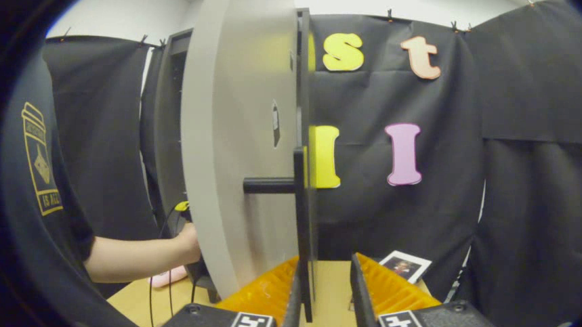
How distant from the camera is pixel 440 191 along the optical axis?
0.861 meters

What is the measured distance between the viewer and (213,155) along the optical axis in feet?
0.284

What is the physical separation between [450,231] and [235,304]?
1218mm

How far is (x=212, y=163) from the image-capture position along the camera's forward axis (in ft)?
0.286

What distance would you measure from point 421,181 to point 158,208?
1377 mm

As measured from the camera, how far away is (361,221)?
917 millimetres

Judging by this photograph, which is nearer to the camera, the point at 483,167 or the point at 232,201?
the point at 232,201

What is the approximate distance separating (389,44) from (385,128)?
520 mm

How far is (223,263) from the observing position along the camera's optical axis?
9.6 cm

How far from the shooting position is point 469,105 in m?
0.798

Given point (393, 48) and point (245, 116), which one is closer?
point (245, 116)

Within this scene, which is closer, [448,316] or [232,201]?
[448,316]

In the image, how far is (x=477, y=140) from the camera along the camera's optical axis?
0.804m

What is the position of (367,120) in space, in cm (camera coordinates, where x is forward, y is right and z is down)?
(90.1, 33.5, -22.3)

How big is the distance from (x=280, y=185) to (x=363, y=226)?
93.0 cm

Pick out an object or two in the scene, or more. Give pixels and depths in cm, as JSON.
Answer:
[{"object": "white cabinet door", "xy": [232, 147], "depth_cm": 10.7}, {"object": "small card", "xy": [404, 265], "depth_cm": 42.8}]

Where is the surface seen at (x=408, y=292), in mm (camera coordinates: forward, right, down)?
(76, 55, 72)

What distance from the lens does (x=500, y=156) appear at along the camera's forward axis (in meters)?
0.682
